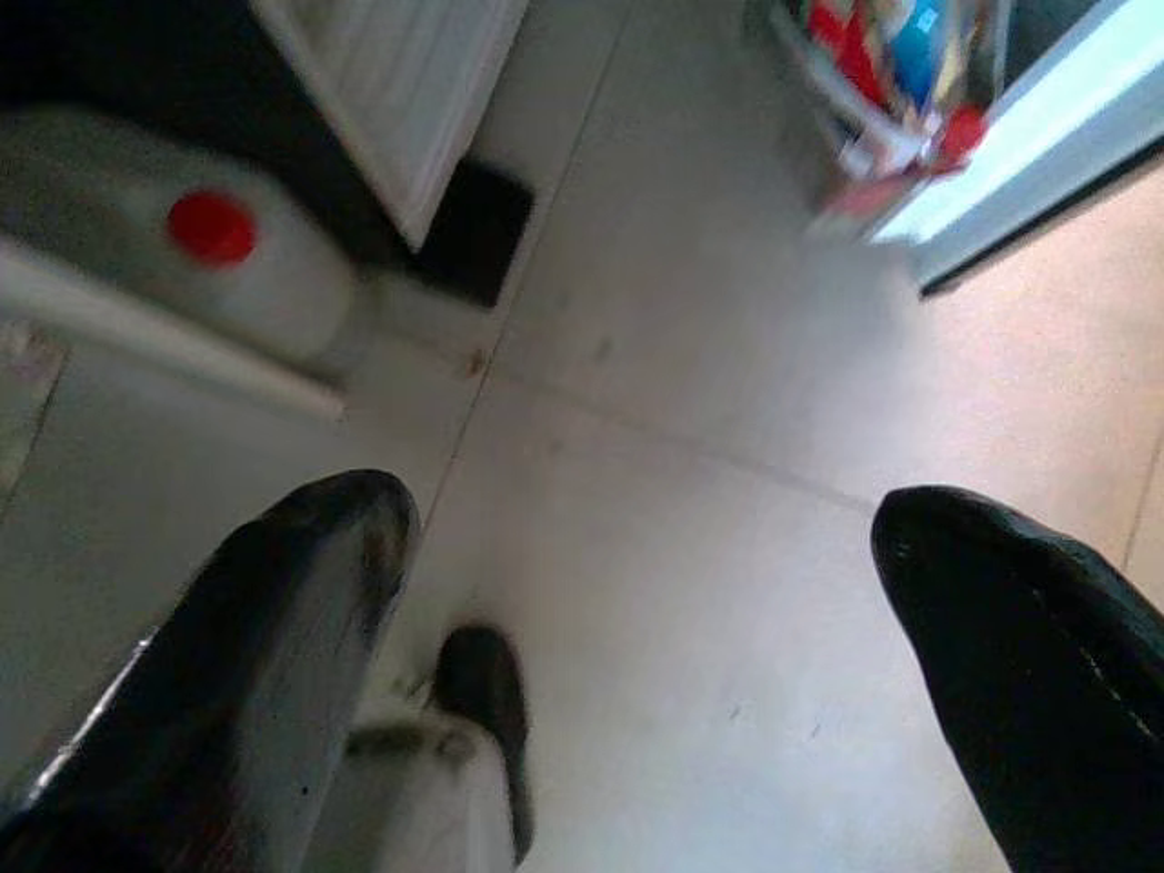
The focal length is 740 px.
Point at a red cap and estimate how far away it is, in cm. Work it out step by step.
Location: (217, 228)
Edge pixels: (212, 190), (212, 268)
Apparent size = 268 - 190 = 78 px
Actual size ≈ 4.8 cm
Depth = focal length × actual size / apparent size = 740 × 4.8 / 78 = 45.5 cm
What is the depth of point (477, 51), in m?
0.565
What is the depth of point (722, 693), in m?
0.640
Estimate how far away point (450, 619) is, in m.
0.657
